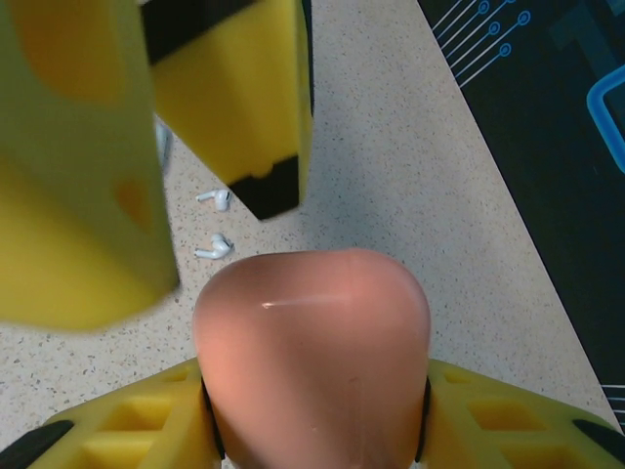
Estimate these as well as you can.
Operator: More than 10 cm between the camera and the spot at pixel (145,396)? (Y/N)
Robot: N
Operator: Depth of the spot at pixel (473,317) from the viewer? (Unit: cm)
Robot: 48.5 cm
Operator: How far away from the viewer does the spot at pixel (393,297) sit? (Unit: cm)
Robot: 6.5 cm
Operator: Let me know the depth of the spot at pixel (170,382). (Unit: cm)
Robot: 7.7 cm
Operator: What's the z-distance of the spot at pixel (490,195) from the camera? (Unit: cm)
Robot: 56.9 cm
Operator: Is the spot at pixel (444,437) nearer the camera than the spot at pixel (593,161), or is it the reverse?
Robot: the spot at pixel (444,437)
